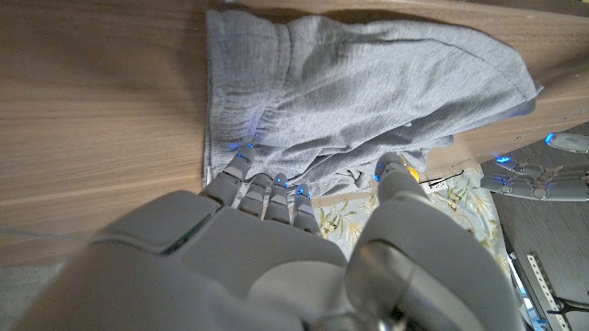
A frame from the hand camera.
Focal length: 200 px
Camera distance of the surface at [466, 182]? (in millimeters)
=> The camera is 1003 millimeters from the surface at [466, 182].
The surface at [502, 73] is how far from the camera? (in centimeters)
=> About 19.1 centimeters.
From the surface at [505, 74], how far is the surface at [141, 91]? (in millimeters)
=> They're about 305 millimeters apart.
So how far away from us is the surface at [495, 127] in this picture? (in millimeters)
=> Maybe 388 millimeters.
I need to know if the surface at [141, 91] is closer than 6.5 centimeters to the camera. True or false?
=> false
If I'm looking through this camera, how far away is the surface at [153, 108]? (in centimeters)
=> It's 14.4 centimeters away.
